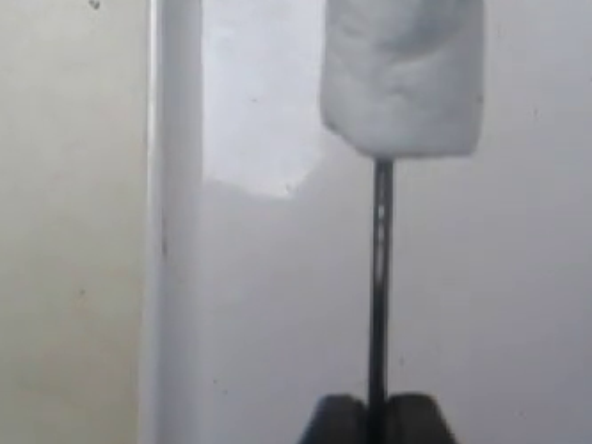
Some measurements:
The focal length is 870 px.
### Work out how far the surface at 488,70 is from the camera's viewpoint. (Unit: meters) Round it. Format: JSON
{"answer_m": 0.31}

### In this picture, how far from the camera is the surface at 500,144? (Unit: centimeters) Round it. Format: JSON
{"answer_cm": 30}

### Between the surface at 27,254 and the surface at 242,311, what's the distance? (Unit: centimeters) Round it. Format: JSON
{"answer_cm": 8}

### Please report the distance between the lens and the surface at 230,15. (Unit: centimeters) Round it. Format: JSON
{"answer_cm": 34}

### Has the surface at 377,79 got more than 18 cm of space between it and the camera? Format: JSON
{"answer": false}

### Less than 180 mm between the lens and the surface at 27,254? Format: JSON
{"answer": false}

